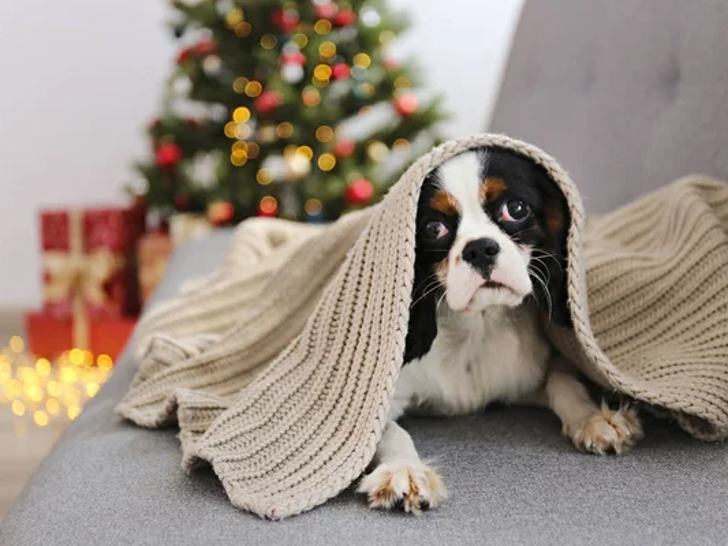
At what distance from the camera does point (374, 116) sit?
155 inches

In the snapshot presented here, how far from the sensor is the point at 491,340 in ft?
4.22

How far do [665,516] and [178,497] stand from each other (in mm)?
537

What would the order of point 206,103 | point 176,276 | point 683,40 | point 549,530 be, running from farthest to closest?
point 206,103
point 176,276
point 683,40
point 549,530

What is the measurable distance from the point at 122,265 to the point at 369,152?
1.09m

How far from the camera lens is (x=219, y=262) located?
224cm

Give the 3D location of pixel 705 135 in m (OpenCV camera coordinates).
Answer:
(0.57, -0.23, 1.44)

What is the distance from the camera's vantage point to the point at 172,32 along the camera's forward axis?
3.41 meters

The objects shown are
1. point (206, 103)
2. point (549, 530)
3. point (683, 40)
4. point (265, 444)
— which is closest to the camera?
point (549, 530)

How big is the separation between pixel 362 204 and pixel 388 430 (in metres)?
2.12

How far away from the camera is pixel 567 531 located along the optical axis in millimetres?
875

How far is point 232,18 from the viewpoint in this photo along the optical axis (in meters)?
3.28

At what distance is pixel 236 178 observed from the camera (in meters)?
3.31

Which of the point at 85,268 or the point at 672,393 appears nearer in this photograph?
the point at 672,393

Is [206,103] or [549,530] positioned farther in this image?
[206,103]

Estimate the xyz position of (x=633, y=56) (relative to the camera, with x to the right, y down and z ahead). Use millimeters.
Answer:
(552, -444, 1761)

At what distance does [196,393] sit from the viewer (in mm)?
1223

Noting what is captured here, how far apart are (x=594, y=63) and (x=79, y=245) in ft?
7.25

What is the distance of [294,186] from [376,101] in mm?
459

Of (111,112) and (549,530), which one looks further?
(111,112)

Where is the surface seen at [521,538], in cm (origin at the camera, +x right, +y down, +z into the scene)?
(16, 27, 86)

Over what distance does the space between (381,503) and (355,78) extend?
2582 mm

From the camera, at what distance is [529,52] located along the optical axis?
2.38 m
